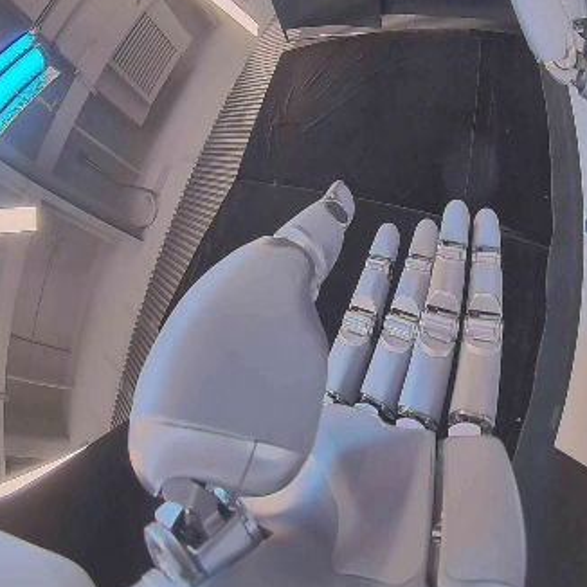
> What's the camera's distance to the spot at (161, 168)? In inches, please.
61.5 in, roughly.
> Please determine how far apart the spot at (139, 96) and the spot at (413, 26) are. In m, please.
About 1.928 m.
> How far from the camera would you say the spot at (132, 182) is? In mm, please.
1644 mm from the camera.
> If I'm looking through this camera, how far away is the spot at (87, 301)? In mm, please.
It's 1531 mm away.
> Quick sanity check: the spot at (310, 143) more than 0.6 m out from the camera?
Yes
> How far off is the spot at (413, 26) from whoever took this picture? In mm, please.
It's roughly 780 mm from the lens.
